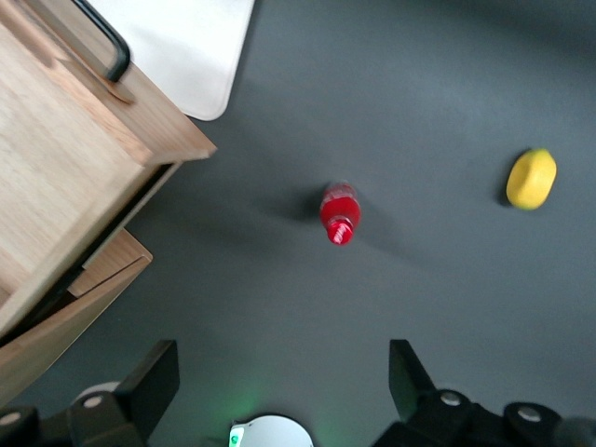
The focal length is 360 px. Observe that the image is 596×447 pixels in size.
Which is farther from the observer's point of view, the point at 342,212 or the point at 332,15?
the point at 332,15

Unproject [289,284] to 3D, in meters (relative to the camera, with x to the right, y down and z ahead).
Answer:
(-0.023, 0.104, 0.619)

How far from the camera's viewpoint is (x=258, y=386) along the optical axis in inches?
27.05

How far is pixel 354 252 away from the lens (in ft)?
1.94

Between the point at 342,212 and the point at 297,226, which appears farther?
the point at 297,226

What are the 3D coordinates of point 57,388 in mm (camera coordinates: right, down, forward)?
(-511, 344, 740)

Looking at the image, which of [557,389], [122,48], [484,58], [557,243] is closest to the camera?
[122,48]

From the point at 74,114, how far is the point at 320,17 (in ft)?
1.12

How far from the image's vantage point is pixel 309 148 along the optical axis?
0.55m

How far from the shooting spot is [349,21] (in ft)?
1.63

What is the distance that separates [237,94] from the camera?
1.768ft

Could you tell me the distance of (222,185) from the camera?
58.2 centimetres

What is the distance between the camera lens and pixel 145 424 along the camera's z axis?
0.11 metres

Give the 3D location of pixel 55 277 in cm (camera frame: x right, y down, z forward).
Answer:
(-23.2, 5.0, 33.4)

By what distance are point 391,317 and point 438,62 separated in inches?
15.97

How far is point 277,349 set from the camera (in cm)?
65.9

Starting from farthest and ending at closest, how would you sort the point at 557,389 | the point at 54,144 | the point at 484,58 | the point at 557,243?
the point at 557,389
the point at 557,243
the point at 484,58
the point at 54,144

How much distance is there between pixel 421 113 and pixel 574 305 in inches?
15.91

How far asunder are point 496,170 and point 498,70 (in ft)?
0.46

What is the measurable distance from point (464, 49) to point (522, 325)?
1.475 ft

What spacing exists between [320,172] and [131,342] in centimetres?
48.9

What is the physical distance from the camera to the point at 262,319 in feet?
2.11

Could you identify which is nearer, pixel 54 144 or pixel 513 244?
pixel 54 144
